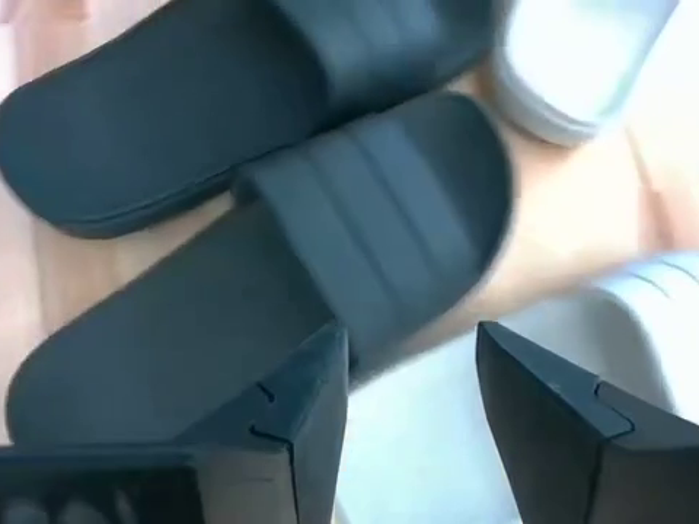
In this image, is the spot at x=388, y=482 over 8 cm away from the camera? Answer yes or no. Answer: Yes.
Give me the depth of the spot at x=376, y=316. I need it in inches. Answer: Its depth is about 6.9 in.
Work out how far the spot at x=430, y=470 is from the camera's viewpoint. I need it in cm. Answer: The spot at x=430, y=470 sits about 20.7 cm away.
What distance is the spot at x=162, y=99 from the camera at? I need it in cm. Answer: I'd say 21.2 cm.
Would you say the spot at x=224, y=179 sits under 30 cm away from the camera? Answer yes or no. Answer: Yes.
